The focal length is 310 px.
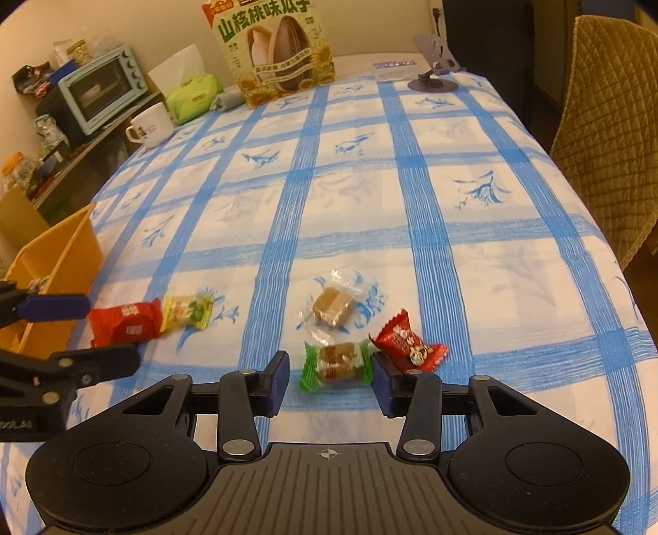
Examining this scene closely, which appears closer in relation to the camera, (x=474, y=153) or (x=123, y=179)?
(x=474, y=153)

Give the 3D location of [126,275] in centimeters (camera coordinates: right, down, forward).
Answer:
(-22.0, -1.0, 28.2)

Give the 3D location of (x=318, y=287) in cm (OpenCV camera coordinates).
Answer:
(-0.7, 0.2, 21.2)

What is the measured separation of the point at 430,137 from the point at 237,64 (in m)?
0.380

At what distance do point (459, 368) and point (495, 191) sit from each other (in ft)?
0.548

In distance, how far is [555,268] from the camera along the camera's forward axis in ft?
0.575

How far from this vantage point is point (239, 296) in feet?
0.735

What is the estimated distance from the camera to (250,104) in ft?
1.679

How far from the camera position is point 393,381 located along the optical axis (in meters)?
0.094

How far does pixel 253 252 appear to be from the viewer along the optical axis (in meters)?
0.250

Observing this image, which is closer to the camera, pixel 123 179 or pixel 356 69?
pixel 123 179

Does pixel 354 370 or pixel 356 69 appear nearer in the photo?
pixel 354 370

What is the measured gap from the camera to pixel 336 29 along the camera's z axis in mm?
870

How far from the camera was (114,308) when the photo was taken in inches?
7.85

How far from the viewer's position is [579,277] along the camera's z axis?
16.5 centimetres

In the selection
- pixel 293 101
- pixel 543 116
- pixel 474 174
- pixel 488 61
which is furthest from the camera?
pixel 543 116

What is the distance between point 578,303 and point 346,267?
16.9 cm

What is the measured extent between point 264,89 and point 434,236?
0.475 m

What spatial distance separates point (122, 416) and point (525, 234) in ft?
0.839

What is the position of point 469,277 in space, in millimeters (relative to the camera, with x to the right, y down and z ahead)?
(93, -4, 190)

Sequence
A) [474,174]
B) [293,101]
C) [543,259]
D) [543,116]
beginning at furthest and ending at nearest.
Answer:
[543,116] > [293,101] > [474,174] > [543,259]

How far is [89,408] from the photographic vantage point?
0.618 feet

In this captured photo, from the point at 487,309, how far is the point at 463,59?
88.0 centimetres
